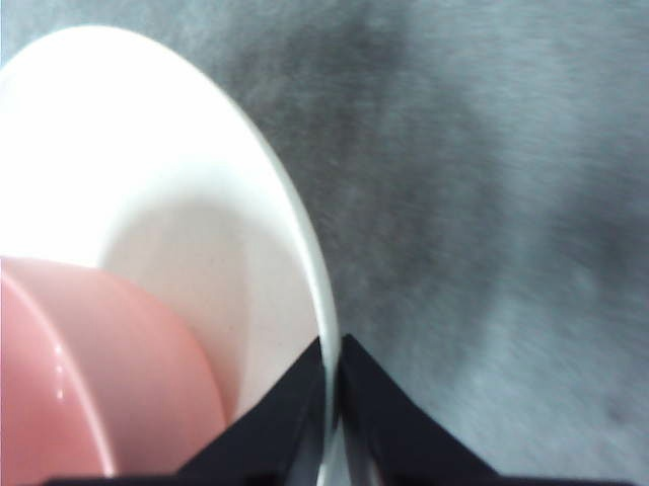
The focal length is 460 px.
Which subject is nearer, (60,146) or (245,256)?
(245,256)

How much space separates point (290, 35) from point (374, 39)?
0.046 metres

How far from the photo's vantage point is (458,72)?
0.552ft

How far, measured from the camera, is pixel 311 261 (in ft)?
0.360

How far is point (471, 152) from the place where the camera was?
16.3cm

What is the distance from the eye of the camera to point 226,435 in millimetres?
76

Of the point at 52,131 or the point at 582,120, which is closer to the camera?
the point at 582,120

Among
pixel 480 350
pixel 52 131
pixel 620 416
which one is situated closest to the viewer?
pixel 620 416

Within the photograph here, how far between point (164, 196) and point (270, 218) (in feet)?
0.169

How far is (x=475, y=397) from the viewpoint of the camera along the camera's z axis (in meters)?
0.157

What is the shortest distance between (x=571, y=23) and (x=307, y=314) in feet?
0.415

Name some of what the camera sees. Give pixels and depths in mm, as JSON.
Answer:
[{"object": "plate", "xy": [204, 172], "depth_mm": 154}, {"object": "bowl", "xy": [92, 376], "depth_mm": 116}]

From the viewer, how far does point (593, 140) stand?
0.142 metres

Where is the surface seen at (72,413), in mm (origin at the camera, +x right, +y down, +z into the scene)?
(-84, 56, 149)

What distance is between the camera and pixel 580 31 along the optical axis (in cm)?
14.8

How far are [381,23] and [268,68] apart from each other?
60 mm

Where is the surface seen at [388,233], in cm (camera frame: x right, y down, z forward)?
(2.2, -0.3, 17.7)

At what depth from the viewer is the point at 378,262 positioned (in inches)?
7.03
